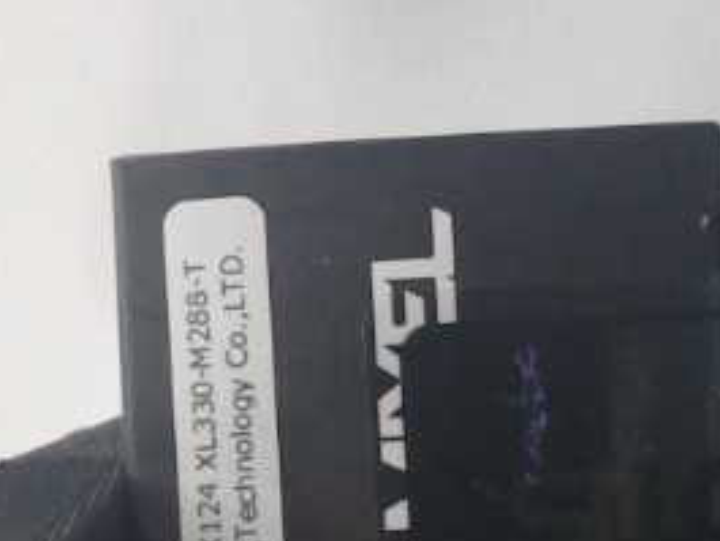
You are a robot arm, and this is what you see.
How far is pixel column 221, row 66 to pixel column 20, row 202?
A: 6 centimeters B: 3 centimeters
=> B
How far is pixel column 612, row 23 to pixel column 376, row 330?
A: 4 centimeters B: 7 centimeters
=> B
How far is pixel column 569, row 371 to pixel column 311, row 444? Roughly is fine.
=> 2 centimeters
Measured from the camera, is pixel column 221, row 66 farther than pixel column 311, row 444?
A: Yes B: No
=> A
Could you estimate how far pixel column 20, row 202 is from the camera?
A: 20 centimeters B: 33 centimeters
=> A
